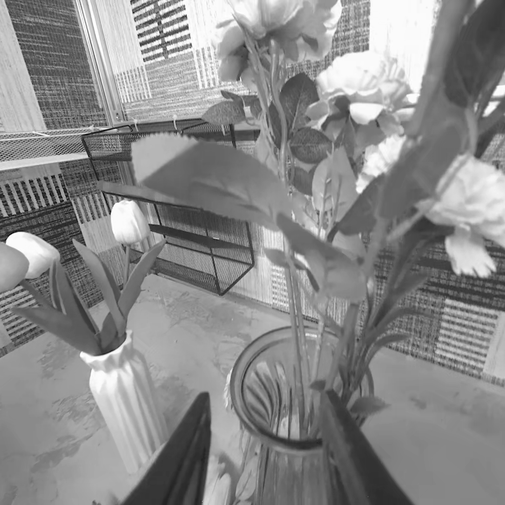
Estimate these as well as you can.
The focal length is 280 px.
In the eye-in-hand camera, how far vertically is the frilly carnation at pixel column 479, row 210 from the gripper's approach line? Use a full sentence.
The end-effector-frame vertical offset from the gripper line to the frilly carnation at pixel column 479, row 210 comes out to 53 mm up.

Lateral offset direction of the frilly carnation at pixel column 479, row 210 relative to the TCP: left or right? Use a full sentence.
For alignment with the frilly carnation at pixel column 479, row 210, the direction of travel is right.

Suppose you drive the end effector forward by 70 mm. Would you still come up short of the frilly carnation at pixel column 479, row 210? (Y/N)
N

